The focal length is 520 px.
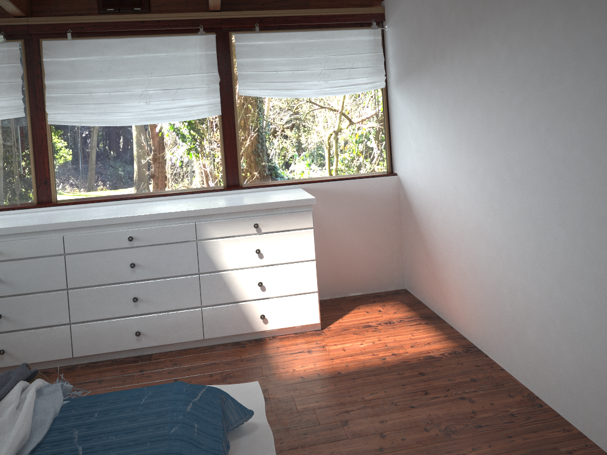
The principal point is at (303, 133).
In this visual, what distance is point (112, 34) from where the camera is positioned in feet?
12.5

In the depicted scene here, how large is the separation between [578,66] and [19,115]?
348 cm

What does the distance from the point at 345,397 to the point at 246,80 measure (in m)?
2.26

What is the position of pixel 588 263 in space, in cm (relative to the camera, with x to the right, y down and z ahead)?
(113, 52, 206)

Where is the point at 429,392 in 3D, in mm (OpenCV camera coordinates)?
(624, 1282, 2562)

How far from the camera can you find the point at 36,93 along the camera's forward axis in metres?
3.73

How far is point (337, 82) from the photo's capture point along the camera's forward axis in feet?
13.2

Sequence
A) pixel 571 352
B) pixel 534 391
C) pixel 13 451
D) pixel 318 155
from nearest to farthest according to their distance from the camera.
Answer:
pixel 13 451
pixel 571 352
pixel 534 391
pixel 318 155

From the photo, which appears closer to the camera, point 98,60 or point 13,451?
point 13,451

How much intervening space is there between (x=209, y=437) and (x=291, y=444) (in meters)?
0.47

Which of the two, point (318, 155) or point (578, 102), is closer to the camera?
point (578, 102)

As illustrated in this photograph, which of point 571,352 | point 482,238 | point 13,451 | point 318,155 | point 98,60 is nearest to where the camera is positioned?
point 13,451

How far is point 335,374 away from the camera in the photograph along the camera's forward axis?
9.23ft

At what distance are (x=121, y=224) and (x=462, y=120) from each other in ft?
7.03

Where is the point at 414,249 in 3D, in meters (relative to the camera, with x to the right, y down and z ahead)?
(0.83, 0.87, 3.88)

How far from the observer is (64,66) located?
3.69m

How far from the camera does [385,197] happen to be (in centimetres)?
408

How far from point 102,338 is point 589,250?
2716mm

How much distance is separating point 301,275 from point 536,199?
5.23 feet

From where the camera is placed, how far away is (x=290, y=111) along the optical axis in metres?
4.06

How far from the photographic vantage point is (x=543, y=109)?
226cm

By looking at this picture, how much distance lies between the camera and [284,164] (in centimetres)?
406

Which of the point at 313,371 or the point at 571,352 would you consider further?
the point at 313,371
